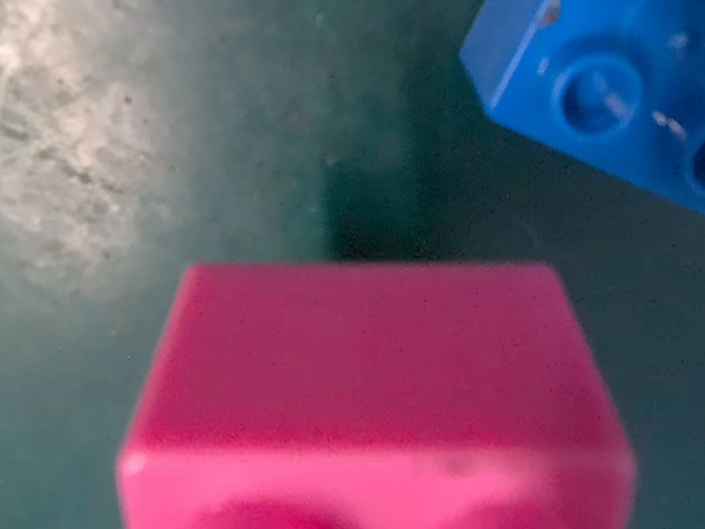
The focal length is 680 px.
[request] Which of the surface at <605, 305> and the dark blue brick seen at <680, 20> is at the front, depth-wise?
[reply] dark blue brick seen at <680, 20>
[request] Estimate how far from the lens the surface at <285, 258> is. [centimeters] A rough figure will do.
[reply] 10
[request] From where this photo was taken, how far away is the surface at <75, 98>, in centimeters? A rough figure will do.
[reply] 9
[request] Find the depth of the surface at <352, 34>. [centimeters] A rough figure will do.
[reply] 9
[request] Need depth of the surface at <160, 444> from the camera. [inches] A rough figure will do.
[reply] 2
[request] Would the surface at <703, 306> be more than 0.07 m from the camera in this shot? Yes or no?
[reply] Yes
